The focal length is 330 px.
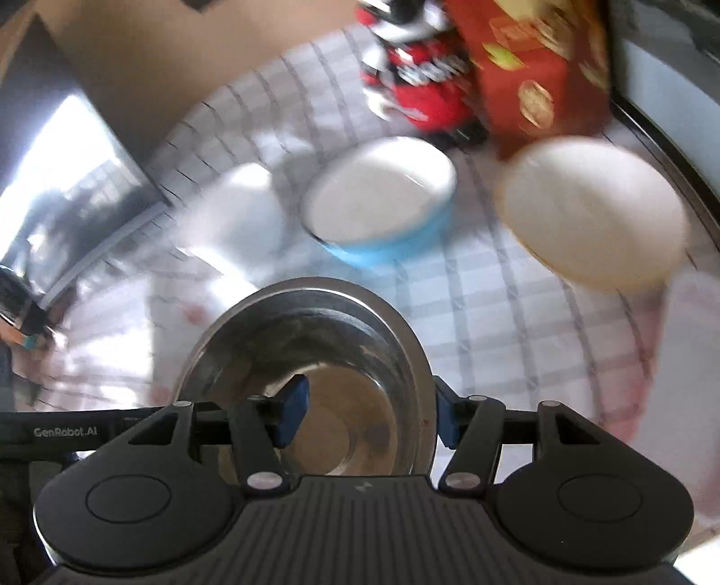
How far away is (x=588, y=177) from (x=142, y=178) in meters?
0.533

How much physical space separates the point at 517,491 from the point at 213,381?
16.4cm

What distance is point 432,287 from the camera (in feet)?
0.970

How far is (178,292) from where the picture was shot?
434 mm

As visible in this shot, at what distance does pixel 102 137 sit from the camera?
31.4cm

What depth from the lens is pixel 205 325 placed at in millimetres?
374

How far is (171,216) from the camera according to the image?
54.5 centimetres

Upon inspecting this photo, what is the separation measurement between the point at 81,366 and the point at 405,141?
725mm

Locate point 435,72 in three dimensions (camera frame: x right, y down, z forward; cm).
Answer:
(7.3, -23.8, 28.0)

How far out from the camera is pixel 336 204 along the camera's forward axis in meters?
0.329

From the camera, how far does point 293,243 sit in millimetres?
406

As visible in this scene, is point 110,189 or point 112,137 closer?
point 112,137

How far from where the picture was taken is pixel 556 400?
0.670 ft

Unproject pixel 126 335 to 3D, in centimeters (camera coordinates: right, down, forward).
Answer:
(-36.8, 5.1, 42.2)

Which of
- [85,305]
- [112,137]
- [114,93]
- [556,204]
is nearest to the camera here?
[556,204]

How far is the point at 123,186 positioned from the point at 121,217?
69mm

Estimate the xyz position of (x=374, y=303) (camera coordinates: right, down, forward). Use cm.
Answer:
(0.4, 0.0, 14.6)

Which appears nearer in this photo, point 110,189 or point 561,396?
point 561,396

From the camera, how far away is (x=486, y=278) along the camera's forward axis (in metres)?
0.278

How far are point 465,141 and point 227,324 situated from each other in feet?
1.142

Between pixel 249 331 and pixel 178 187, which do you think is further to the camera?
pixel 178 187

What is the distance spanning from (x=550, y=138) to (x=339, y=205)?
9.82 inches

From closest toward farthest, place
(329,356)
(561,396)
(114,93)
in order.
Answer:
1. (329,356)
2. (561,396)
3. (114,93)
